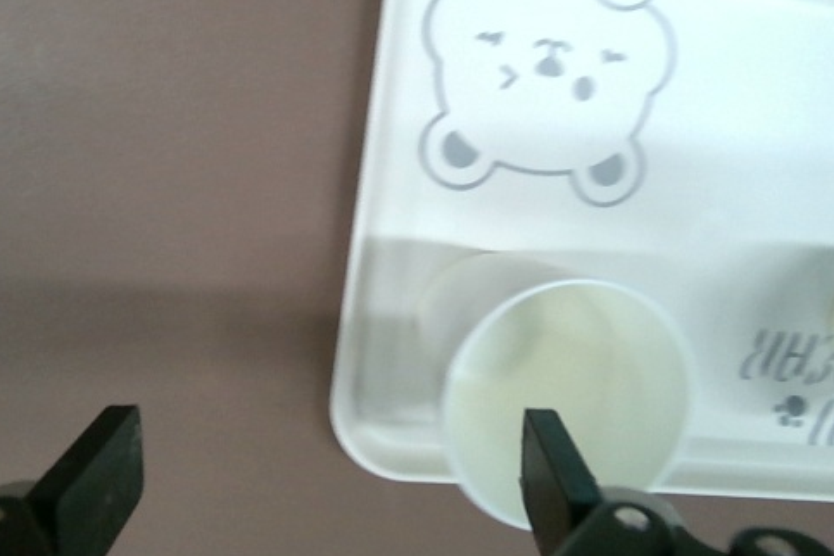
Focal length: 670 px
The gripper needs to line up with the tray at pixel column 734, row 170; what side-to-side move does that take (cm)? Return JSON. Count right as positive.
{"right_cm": 16.1}
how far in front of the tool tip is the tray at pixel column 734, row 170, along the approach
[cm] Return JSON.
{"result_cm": 11.9}
